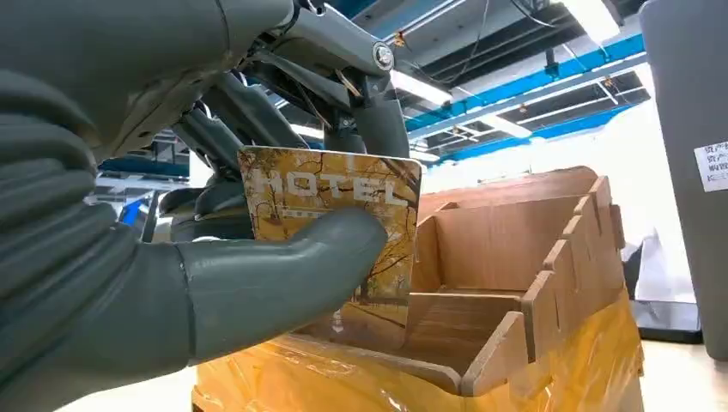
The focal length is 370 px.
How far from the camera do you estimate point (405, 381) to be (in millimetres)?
99

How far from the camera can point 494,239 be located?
21.2 cm

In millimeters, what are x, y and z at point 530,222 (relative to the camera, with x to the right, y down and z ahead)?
(84, 5, 197)

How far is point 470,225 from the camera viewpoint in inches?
8.80

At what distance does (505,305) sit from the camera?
0.12 m

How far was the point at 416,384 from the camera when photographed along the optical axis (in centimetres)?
9.7

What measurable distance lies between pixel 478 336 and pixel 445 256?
11.5 cm

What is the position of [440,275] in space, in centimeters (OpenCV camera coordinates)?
(4.4, 4.0, 23.8)

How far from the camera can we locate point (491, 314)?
4.64 inches

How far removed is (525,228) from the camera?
0.20 meters

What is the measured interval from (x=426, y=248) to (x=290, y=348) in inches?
4.69

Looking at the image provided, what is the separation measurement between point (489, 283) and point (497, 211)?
4.2 cm

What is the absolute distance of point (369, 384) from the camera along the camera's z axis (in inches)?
4.30

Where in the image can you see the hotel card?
(397, 222)
